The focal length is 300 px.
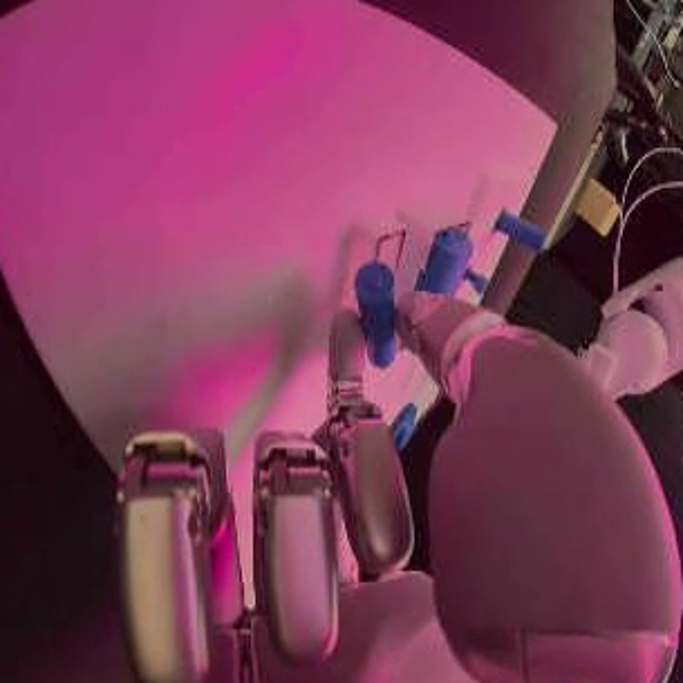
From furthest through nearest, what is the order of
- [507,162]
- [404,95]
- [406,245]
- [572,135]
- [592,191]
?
[592,191] → [572,135] → [507,162] → [406,245] → [404,95]

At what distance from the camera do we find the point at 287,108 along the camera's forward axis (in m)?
0.078

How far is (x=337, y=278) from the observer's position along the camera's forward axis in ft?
0.438

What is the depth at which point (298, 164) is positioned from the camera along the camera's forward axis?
0.297 ft

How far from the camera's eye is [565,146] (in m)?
0.304

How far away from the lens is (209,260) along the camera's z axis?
85 mm

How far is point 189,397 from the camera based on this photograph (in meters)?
0.102

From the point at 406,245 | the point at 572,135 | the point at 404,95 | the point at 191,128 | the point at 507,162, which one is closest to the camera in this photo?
the point at 191,128

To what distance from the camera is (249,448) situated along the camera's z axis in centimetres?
14.8

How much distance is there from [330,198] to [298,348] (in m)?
0.056

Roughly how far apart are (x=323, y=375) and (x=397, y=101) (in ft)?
0.370

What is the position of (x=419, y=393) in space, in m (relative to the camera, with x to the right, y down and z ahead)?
(0.099, 0.052, 0.372)

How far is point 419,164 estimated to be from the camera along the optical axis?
130 millimetres

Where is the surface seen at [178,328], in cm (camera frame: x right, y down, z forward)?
(-5.0, -0.5, 8.7)

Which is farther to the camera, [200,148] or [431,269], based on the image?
[431,269]

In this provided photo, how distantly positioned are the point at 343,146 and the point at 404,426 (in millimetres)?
291

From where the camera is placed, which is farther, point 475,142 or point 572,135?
point 572,135

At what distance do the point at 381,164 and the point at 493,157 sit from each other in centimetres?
11.4

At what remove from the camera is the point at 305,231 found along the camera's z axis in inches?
4.21

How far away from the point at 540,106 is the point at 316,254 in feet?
0.725

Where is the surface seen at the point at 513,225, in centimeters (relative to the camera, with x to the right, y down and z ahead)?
(13.7, -8.2, 21.8)

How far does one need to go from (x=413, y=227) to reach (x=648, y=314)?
0.354 metres

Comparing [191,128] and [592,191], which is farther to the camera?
[592,191]
